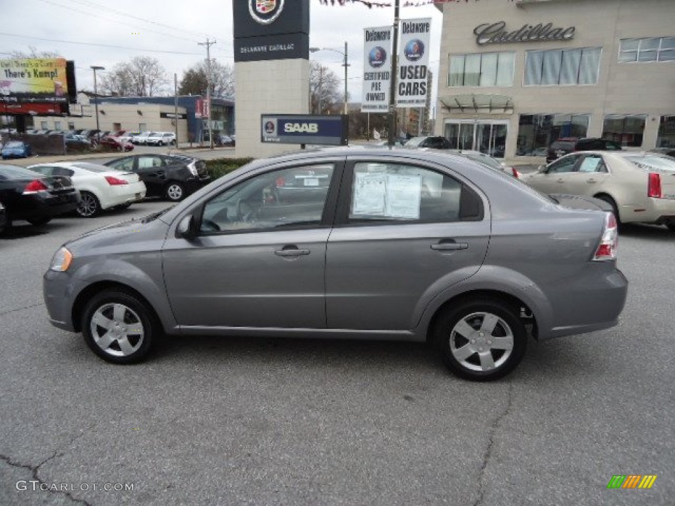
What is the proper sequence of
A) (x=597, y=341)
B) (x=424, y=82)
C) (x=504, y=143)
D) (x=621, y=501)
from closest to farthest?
(x=621, y=501) → (x=597, y=341) → (x=424, y=82) → (x=504, y=143)

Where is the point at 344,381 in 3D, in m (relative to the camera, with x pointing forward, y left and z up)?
(3.70, -0.05, -0.93)

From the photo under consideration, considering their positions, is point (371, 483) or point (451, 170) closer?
point (371, 483)

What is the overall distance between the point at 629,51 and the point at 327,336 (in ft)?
111

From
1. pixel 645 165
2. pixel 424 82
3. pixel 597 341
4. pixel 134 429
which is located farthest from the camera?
pixel 424 82

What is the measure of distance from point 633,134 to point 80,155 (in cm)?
3805

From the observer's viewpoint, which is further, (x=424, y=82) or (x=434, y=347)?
(x=424, y=82)

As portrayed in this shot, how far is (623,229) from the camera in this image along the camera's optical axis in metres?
9.94

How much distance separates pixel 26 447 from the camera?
114 inches

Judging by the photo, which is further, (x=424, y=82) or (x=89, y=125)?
(x=89, y=125)

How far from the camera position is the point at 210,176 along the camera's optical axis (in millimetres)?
16109

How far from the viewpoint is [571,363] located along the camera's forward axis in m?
3.98

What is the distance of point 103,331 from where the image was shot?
156 inches

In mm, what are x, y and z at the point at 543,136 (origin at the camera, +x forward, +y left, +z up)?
(32375, -13125, 7455)

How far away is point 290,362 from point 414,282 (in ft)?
4.00

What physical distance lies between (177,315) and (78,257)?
0.89m

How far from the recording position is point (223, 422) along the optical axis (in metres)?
3.17

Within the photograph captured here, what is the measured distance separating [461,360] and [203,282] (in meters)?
1.94

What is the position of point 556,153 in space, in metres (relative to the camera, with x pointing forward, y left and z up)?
(28.14, -12.14, 5.53)

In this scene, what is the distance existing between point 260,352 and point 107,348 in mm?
1173

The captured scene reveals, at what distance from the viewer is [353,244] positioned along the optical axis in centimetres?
351

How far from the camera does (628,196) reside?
8.81 metres

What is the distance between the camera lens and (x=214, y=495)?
252cm
